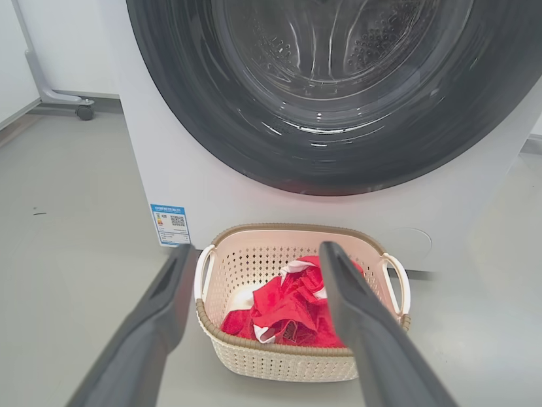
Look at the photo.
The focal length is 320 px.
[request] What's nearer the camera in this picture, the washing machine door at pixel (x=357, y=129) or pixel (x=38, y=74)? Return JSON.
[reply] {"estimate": "washing machine door at pixel (x=357, y=129)"}
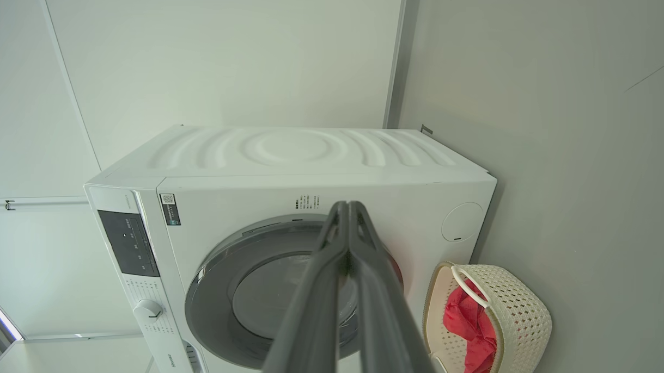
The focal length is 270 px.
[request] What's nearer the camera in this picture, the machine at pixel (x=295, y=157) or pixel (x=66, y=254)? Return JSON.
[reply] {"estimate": "machine at pixel (x=295, y=157)"}
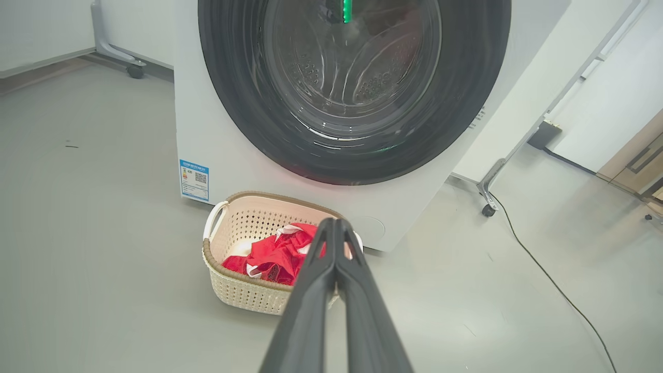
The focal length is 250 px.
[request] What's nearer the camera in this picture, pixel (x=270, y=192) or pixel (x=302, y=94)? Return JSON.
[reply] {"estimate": "pixel (x=302, y=94)"}
